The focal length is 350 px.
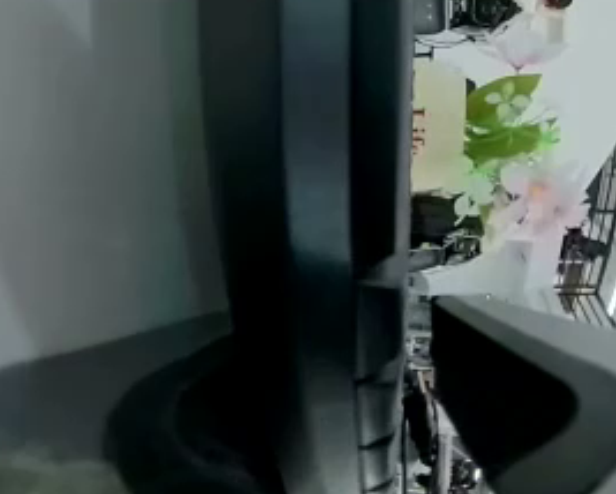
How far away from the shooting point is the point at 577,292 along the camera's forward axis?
4541 mm

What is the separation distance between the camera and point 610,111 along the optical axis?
2.20m

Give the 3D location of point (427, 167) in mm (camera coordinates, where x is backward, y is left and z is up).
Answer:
(-263, -95, 60)

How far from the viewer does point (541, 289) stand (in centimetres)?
448.2

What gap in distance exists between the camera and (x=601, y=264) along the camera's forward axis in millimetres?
4238

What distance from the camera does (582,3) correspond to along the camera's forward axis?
5.871 feet

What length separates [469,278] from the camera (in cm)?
534.0

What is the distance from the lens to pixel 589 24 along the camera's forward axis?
186.4 cm

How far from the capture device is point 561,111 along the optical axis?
235.2cm

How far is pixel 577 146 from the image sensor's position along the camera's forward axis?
246.8 cm

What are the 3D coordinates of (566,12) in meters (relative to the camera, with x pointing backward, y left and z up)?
(-1.883, -2.104, 1.758)

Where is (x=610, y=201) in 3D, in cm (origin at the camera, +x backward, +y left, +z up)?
(-381.7, -413.7, 31.1)
